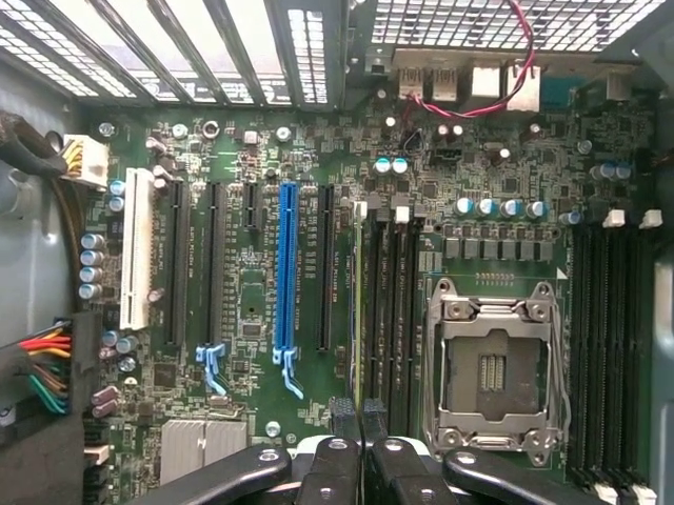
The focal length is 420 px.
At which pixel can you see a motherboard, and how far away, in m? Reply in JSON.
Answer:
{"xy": [253, 148], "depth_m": 0.237}

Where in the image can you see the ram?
(358,304)

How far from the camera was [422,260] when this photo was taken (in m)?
0.236

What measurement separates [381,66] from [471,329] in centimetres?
14.8

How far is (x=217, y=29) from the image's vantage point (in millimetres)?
157

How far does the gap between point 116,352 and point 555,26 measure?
27.2 centimetres

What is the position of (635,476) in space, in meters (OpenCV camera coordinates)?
(0.166, 0.121, 0.227)

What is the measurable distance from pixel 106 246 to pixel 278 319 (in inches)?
4.22

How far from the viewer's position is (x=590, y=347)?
0.233m

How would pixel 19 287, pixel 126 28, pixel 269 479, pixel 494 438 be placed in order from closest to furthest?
pixel 269 479, pixel 126 28, pixel 19 287, pixel 494 438

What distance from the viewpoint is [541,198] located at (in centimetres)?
23.7

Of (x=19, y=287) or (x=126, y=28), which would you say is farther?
(x=19, y=287)

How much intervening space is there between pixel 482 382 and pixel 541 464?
0.190 feet

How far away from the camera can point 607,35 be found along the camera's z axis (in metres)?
0.186

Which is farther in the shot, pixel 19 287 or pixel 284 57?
pixel 19 287

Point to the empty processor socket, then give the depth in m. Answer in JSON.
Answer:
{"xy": [495, 368], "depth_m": 0.233}

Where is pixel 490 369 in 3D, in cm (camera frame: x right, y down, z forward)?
(8.7, 6.3, 23.3)

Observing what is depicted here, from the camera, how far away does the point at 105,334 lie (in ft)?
0.745

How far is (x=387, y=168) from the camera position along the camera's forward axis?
0.228 m

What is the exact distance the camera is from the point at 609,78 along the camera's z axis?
0.702 feet
